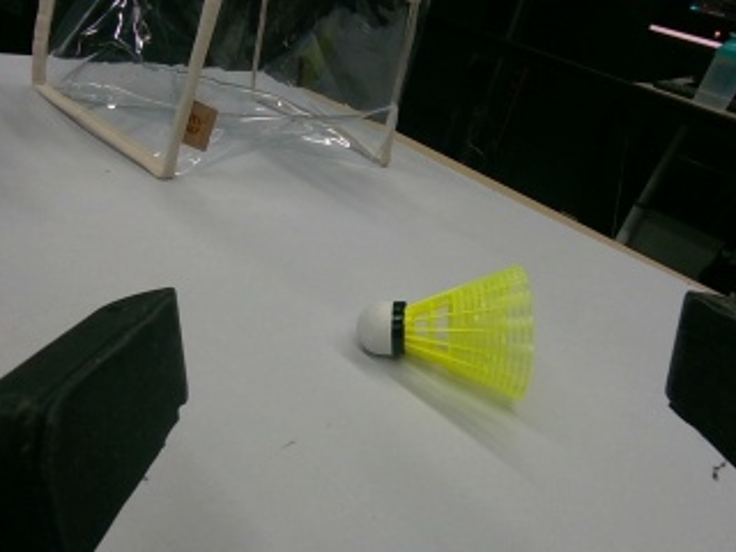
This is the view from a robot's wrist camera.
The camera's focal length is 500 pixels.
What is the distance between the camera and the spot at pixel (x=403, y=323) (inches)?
9.3 in.
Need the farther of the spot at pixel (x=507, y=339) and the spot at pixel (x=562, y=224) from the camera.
The spot at pixel (x=562, y=224).
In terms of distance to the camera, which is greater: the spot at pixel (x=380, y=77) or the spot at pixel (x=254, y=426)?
The spot at pixel (x=380, y=77).
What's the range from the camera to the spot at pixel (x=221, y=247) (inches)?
12.0 in.
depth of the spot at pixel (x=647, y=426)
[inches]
9.9 in.
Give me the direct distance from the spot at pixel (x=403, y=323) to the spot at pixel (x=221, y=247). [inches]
5.2 in.
